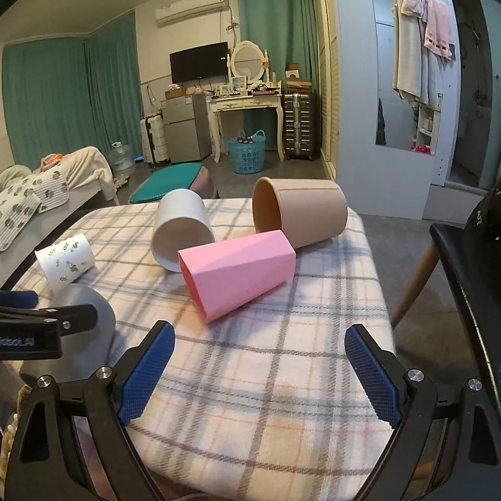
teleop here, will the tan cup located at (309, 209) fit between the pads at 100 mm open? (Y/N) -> Y.
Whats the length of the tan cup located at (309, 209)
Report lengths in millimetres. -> 116
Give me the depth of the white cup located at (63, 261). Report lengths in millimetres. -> 230
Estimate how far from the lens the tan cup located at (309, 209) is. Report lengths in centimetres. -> 23.3
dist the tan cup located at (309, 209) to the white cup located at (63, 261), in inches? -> 12.2
